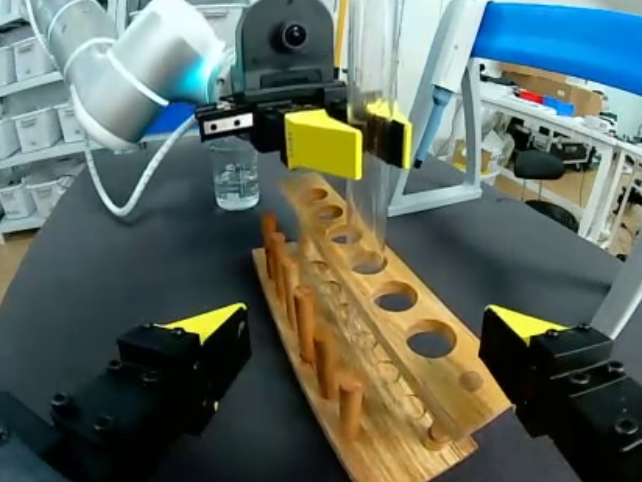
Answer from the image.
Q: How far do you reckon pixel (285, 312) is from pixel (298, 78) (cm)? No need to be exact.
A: 17 centimeters
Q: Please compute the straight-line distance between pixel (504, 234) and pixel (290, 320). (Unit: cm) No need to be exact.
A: 28 centimeters
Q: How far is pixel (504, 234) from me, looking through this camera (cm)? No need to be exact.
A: 36 centimeters
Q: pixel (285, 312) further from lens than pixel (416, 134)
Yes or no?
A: no
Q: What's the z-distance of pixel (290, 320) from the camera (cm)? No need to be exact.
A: 24 centimeters
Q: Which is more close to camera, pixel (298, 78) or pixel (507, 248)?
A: pixel (298, 78)
